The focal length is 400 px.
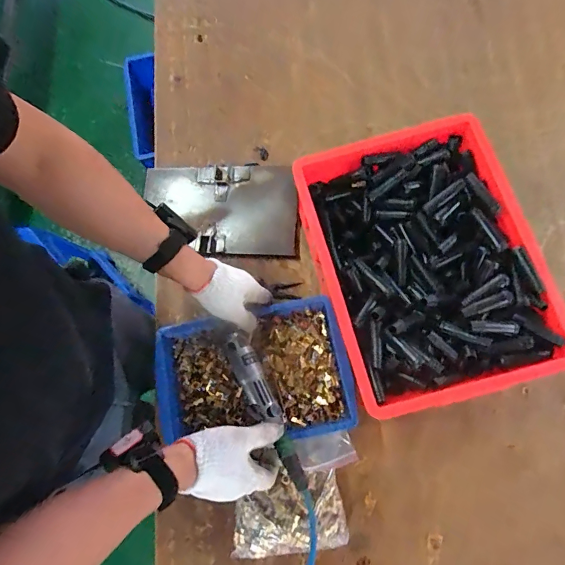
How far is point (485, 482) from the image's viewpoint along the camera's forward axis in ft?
2.033

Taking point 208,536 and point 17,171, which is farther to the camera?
point 208,536

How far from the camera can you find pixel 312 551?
1.866 ft

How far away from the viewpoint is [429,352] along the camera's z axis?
56.7cm

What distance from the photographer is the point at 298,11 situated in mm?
900

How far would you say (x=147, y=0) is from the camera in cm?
184.9

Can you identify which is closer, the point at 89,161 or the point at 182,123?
the point at 89,161

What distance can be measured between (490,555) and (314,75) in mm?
909

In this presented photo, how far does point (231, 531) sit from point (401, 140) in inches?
27.00

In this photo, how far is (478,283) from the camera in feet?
1.910

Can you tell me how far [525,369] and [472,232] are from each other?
20.8cm

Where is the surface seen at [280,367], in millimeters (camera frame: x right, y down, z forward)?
(-4, 133, 621)

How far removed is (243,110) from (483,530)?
2.849 feet

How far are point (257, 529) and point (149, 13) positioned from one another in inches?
82.94

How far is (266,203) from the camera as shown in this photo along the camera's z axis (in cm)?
75.3

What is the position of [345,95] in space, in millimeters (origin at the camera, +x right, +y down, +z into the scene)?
(130, -382, 814)

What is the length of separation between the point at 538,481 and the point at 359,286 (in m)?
0.422

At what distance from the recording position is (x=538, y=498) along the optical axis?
623 mm

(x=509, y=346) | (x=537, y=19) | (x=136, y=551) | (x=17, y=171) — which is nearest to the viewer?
(x=17, y=171)

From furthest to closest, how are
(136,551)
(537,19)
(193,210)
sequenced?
(136,551) > (537,19) > (193,210)

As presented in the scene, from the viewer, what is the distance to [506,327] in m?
0.555

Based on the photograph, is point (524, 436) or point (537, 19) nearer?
point (524, 436)

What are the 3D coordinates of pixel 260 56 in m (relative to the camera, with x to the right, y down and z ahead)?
(-0.047, -0.490, 0.861)
